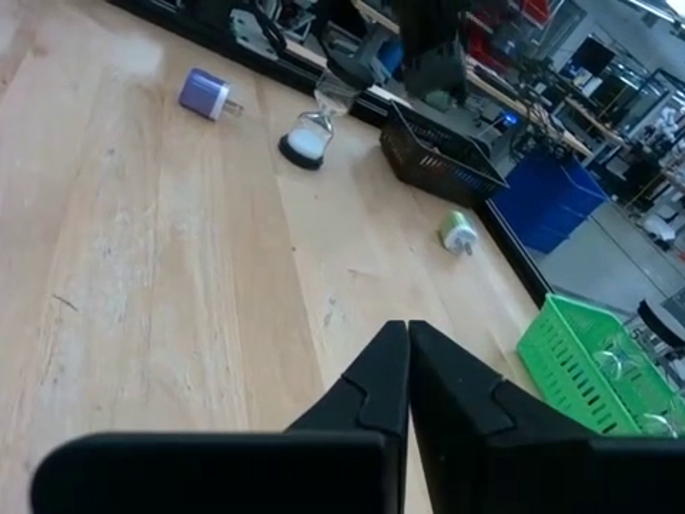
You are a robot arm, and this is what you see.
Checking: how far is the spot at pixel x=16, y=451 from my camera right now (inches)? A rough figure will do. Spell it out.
seven inches

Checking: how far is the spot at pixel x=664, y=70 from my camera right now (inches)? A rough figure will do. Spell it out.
one hundred sixty-six inches

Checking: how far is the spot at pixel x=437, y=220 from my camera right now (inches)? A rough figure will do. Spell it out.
twenty inches

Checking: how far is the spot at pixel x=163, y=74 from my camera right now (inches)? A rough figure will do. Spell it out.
sixteen inches

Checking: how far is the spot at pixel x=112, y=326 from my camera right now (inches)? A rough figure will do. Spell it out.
nine inches

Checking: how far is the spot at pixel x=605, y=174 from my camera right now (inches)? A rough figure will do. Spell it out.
one hundred eighty-two inches

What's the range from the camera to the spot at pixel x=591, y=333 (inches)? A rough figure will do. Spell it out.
seventeen inches

